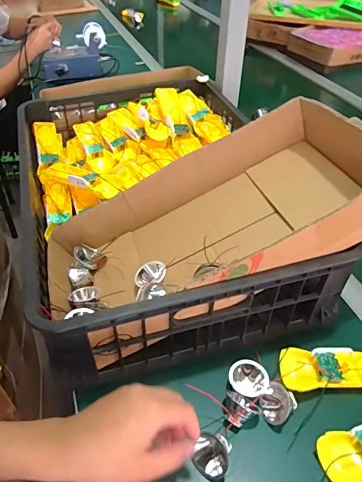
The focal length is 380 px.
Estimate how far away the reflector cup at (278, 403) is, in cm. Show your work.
Edges: (291, 391), (267, 423)
Real span ~ 4.6 cm
Apparent span = sqrt((291 - 267)**2 + (423 - 391)**2) = 40 px
Depth = focal length * real span / apparent span = 380 * 4.6 / 40 = 43.7 cm
